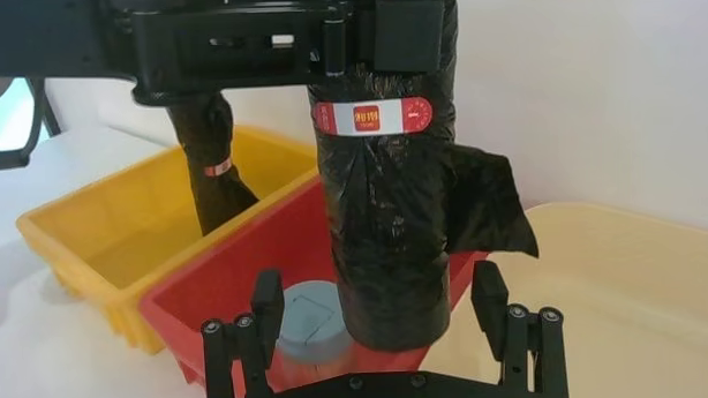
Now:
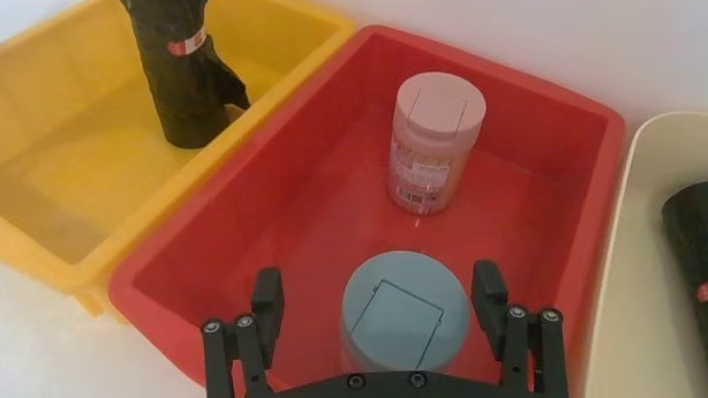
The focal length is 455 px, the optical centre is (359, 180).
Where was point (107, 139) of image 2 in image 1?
[164, 239]
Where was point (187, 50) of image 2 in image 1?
[217, 172]
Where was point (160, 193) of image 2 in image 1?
[182, 253]
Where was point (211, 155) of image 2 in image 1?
[223, 231]
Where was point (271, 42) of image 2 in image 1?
[284, 174]
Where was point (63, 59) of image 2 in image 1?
[145, 186]
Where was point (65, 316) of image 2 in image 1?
[112, 348]
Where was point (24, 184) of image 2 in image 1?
[105, 267]
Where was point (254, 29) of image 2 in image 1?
[273, 166]
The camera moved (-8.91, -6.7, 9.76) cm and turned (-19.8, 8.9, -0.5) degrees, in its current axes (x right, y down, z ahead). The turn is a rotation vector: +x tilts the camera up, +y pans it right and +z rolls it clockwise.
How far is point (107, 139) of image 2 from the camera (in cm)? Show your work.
Match in image 1: (164, 239)
Lens distortion: small
Without the rotation = (164, 239) rotated by (19.8, -8.9, 0.5) degrees = (69, 76)
Shift in y = 76 - 139 = -63 px
Pixels from centre = 76 - 180 = -104 px
Depth = (focal length · move down - pixels from centre · move ahead) / shift = (455 · (-6.7) - (-104) · 9.76) / (-63) = (-3048.5 - (-1015.04)) / (-63) = -2033.46 / (-63) = 32.3 cm
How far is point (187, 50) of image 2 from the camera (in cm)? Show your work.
Match in image 1: (217, 172)
Lens distortion: small
Without the rotation = (217, 172) rotated by (19.8, -8.9, 0.5) degrees = (121, -1)
Shift in x = 121 - 187 = -66 px
Pixels from centre = 121 - 359 = -238 px
Depth = (focal length · move right - pixels from centre · move ahead) / shift = (455 · (-8.91) - (-238) · 9.76) / (-66) = (-4054.05 - (-2322.88)) / (-66) = -1731.17 / (-66) = 26.2 cm
